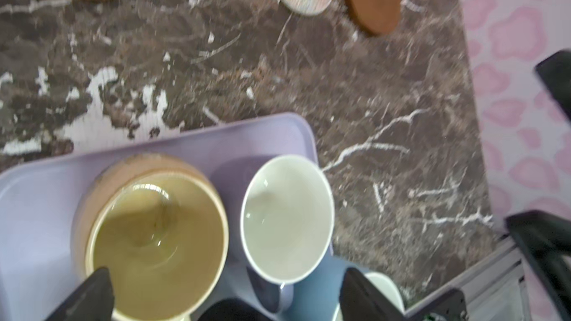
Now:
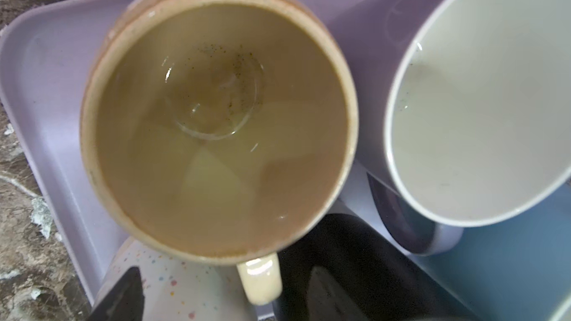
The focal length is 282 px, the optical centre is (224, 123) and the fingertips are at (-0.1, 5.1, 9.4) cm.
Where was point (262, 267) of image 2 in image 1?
out of view
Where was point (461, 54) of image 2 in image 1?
[282, 187]
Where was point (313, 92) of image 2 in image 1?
[206, 217]
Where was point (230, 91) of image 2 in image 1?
[155, 215]
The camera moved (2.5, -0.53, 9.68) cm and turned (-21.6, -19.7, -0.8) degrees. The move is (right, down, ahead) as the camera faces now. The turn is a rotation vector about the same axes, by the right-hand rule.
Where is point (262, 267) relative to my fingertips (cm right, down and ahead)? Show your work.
Match in image 1: out of view, so can't triangulate
Estimated depth: about 11.6 cm
Right of the camera: about 1.6 cm
Down from the camera: about 5.6 cm
Offset = (right, down, depth) - fingertips = (1.6, 5.6, 11.6) - (-0.1, 5.1, 9.4) = (1.7, 0.5, 2.2) cm
Would the fingertips close on that exact spot? no
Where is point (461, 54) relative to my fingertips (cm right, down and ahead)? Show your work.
Match in image 1: (282, 187)
Lens distortion: small
Without the rotation = (282, 187) rotated by (21.6, 19.7, 0.8) degrees = (394, 81)
Shift in x = 394 - 461 = -67 px
Pixels from centre = 394 - 224 = 170 px
Depth = (focal length * move right - pixels from centre * move ahead) / shift = (282 * 2.5 - 170 * 9.68) / (-67) = (705 - 1645.6) / (-67) = -940.6 / (-67) = 14.0 cm
Right of the camera: about 11.8 cm
Down from the camera: about -3.2 cm
Offset = (right, down, depth) - fingertips = (11.8, -3.2, 14.0) - (-0.1, 5.1, 9.4) = (11.9, -8.3, 4.6) cm
Would the fingertips close on that exact spot? no
